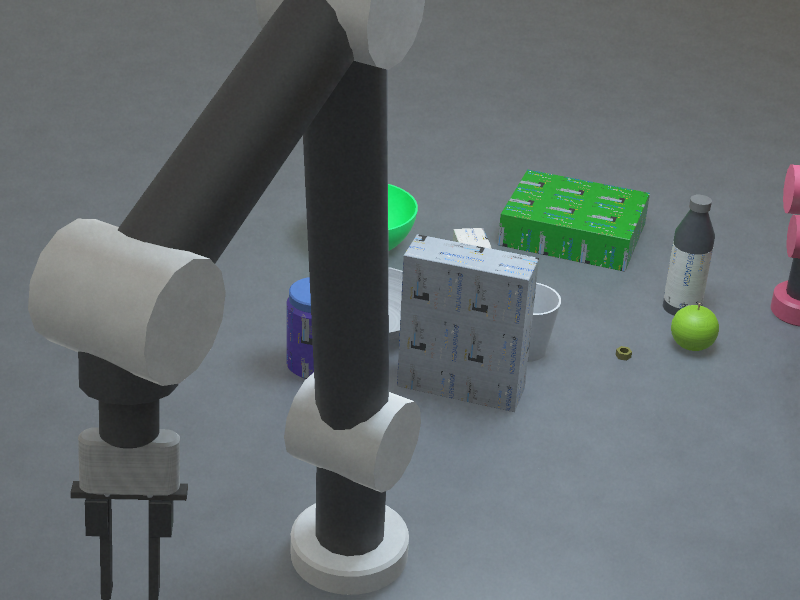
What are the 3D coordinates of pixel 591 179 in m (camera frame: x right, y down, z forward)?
(0.328, -0.206, 2.425)

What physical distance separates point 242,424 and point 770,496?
0.66 metres

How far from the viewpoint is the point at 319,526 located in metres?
1.57

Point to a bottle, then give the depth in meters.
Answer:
(690, 257), 2.014 meters

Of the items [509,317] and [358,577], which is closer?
[358,577]

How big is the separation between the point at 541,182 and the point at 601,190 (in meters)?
0.10

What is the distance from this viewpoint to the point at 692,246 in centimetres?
200.4

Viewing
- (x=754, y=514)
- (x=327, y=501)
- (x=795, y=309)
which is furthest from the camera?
(x=795, y=309)

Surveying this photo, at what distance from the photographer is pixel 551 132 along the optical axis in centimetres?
257.5

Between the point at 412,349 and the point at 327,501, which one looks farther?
the point at 412,349

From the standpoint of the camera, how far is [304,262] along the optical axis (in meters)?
2.15

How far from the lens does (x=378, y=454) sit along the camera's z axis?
1.46 meters

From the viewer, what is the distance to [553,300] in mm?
1955

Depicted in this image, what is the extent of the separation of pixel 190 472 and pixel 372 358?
0.41 metres

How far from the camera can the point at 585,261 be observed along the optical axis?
2.18m

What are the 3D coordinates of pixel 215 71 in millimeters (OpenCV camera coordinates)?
(-357, -442, 2740)

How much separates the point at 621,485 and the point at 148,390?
81.8cm

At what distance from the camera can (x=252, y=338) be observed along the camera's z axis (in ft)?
6.48
